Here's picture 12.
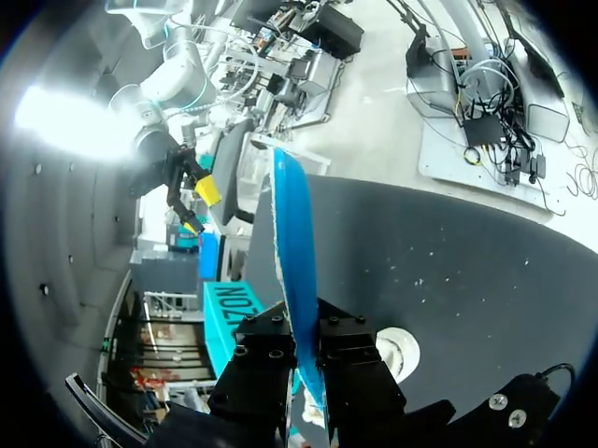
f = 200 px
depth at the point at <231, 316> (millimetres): 460
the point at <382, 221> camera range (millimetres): 266
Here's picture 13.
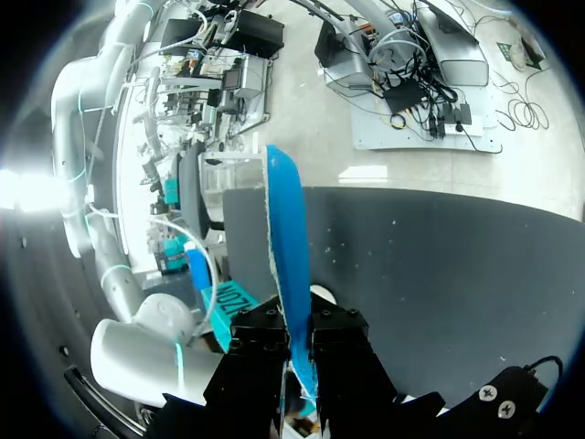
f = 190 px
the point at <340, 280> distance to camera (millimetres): 340
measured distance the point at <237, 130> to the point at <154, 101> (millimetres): 1116
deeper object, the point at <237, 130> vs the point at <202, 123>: point at <202, 123>
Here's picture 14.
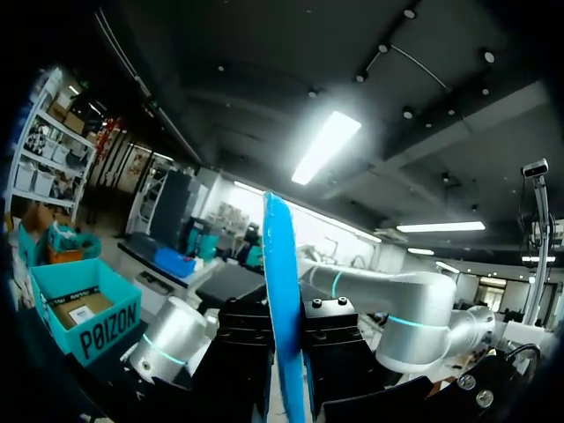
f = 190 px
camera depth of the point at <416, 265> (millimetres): 4730
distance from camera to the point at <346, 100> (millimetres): 1820
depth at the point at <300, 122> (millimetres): 2441
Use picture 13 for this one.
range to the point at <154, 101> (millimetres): 1019
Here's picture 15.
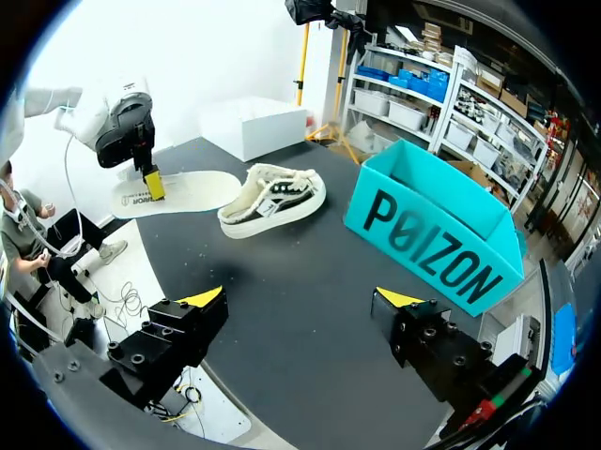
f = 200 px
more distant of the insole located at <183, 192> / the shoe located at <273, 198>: shoe
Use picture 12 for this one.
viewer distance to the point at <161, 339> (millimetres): 2655
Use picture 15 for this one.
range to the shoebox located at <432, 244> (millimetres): 299
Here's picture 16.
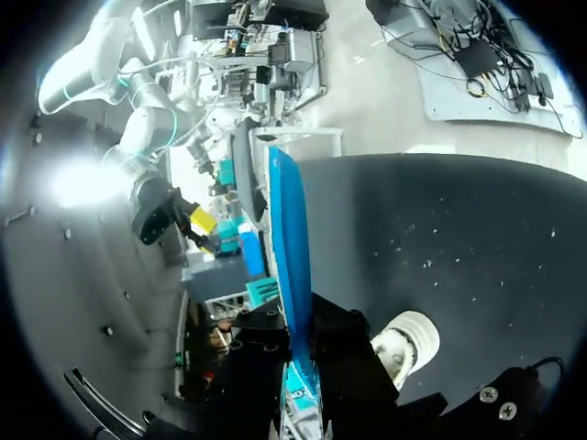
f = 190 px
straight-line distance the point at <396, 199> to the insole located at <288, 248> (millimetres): 172
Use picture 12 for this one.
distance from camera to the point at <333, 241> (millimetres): 344
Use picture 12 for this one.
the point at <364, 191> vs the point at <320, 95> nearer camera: point at <364, 191>
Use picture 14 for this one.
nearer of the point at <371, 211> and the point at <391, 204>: point at <391, 204>
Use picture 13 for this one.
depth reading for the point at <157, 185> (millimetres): 1173
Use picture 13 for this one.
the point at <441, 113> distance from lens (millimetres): 545
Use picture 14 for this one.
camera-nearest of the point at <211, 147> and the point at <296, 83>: point at <296, 83>
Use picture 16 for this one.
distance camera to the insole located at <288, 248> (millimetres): 77
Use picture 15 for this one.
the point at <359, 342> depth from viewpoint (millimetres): 264
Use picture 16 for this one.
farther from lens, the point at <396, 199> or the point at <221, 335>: point at <221, 335>
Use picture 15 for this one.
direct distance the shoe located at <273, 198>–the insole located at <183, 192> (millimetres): 175
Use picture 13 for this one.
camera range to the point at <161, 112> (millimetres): 2391
